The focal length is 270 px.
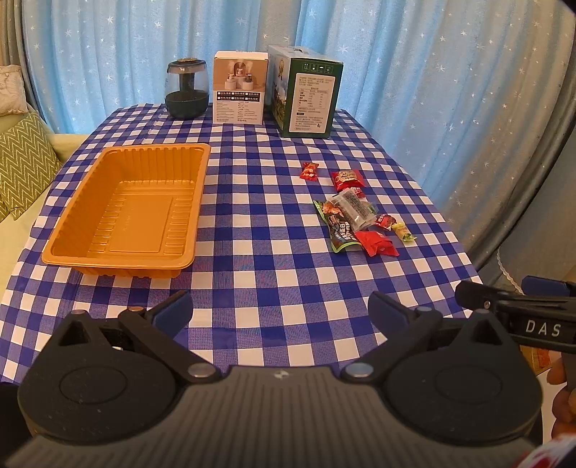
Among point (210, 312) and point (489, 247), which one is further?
point (489, 247)

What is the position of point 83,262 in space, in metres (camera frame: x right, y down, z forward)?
(-0.229, 0.040, 0.249)

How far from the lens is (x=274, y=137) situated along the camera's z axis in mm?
614

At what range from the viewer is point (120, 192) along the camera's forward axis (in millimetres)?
427

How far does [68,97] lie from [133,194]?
1.064m

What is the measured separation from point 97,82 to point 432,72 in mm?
1354

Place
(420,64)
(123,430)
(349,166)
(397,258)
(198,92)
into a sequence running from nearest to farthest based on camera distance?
(123,430) → (397,258) → (349,166) → (198,92) → (420,64)

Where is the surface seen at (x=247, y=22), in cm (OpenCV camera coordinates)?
(-11.6, -72.4, 73.8)

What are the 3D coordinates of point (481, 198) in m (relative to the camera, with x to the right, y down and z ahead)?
(0.957, -0.138, 1.015)

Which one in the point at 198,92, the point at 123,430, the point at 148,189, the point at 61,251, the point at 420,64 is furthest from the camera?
the point at 420,64

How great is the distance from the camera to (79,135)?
0.933 metres

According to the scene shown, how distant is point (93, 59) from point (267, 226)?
1135mm

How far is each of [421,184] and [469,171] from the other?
0.295 meters

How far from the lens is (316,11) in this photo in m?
0.677

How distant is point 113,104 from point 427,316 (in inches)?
50.72

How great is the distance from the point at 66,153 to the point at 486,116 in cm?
188.2

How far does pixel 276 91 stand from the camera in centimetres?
62.9

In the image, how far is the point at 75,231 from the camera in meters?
0.306

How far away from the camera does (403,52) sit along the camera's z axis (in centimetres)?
70.2

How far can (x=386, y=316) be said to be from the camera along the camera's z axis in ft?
0.347

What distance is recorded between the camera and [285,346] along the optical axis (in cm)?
28.4

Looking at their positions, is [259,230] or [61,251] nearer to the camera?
[61,251]

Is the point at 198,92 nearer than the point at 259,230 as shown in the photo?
No
